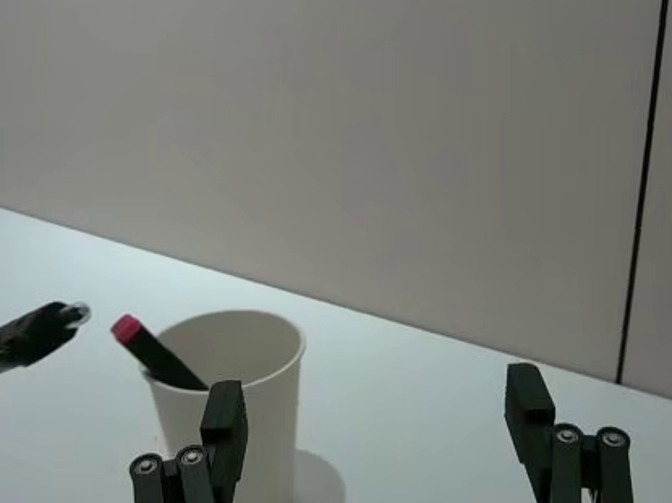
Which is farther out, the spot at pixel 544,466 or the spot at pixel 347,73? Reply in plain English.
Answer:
The spot at pixel 347,73 is further.
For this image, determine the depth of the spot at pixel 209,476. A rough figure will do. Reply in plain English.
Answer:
145 mm from the camera.
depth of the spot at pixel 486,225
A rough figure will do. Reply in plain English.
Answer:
The depth is 515 mm.
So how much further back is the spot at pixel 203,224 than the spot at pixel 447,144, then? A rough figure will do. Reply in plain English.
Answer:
About 205 mm further away.
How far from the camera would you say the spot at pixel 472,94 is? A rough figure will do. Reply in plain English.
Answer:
The camera is 477 mm from the spot at pixel 472,94.
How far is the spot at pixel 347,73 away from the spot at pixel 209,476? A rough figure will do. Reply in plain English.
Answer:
roughly 439 mm
